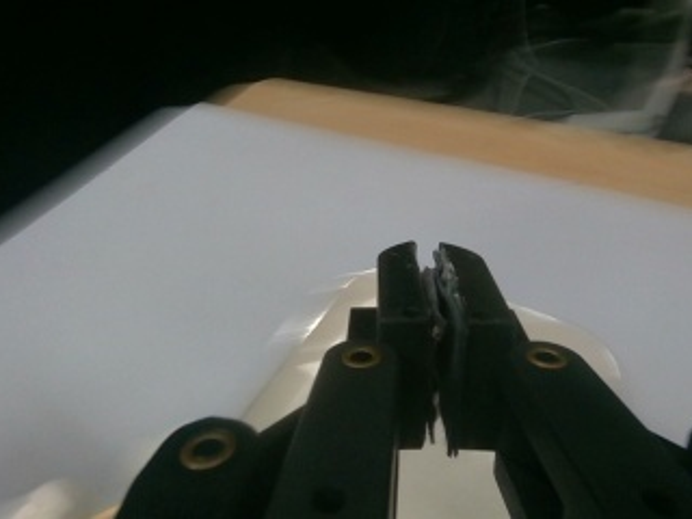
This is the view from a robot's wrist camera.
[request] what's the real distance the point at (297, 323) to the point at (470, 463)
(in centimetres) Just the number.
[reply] 12.0
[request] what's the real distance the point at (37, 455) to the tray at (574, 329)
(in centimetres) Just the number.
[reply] 28.9
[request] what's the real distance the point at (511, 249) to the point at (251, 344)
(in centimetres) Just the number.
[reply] 17.1
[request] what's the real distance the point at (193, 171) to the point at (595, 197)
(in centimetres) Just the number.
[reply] 32.3
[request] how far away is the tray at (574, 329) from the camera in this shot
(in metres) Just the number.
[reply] 0.249
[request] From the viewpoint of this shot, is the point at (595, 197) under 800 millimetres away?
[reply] Yes.
